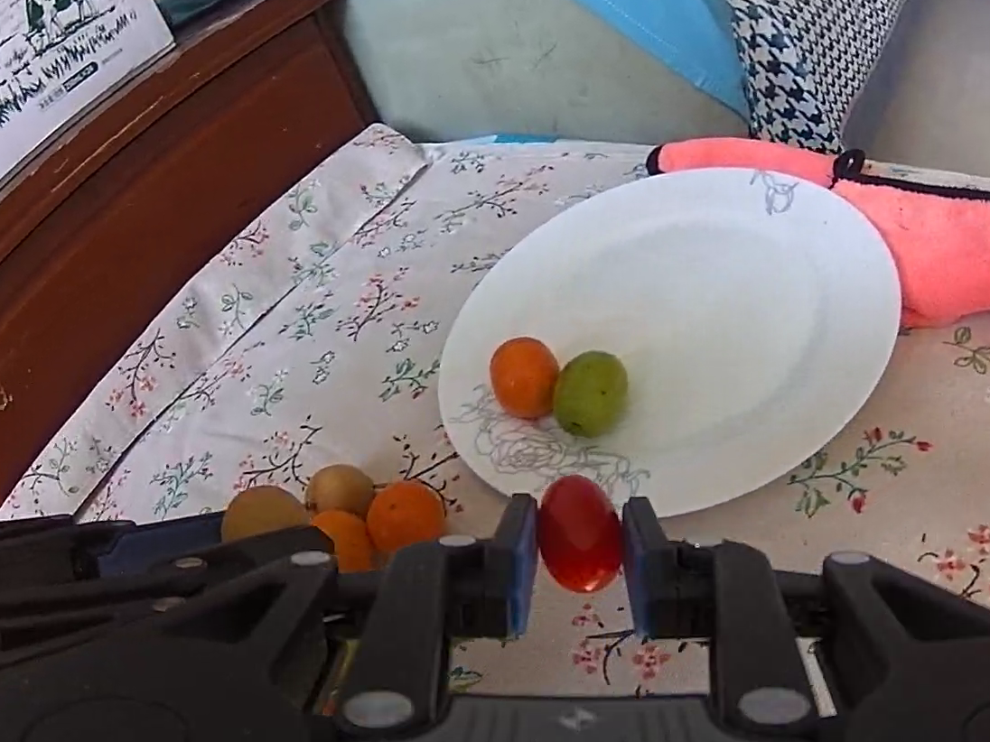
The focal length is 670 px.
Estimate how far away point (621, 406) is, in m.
0.260
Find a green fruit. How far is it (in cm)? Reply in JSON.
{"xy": [592, 387], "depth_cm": 25.7}
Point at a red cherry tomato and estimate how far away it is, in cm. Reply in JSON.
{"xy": [582, 538], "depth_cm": 13.4}
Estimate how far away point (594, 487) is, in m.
0.144
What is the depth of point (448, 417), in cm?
29.2
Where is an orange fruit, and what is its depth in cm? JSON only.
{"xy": [521, 367], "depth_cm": 27.2}
